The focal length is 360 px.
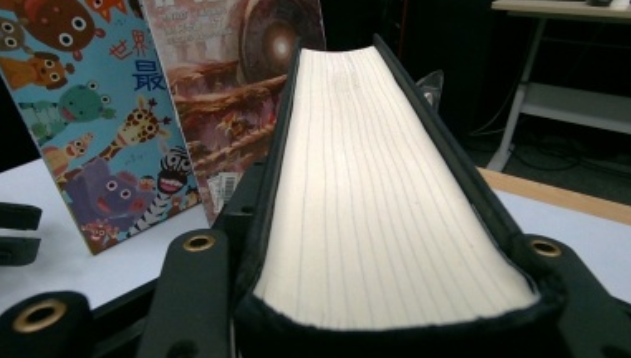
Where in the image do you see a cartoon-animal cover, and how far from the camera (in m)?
(95, 116), 0.306 m

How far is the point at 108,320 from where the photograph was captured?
66 mm

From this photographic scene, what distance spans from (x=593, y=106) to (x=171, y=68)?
5.965 ft

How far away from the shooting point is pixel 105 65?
0.980ft

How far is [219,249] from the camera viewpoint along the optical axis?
73 mm

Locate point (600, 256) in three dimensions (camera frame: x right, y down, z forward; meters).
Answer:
(0.264, 0.071, 0.328)

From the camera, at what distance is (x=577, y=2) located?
1202mm

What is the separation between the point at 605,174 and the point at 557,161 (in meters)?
0.203

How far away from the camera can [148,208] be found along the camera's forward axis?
0.367 meters

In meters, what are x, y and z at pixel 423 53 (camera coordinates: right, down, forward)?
(0.551, -0.640, 1.821)

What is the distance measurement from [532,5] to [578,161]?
942 millimetres

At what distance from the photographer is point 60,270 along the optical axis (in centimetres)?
32.7

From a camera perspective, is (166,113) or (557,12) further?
(557,12)

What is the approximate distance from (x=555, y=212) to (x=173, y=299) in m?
0.428

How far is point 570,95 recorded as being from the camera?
1.545 metres

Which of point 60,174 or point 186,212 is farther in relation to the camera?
point 186,212

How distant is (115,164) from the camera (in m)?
0.330

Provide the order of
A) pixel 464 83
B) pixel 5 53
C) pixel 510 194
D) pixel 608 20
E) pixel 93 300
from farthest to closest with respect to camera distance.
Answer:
pixel 464 83, pixel 608 20, pixel 510 194, pixel 93 300, pixel 5 53
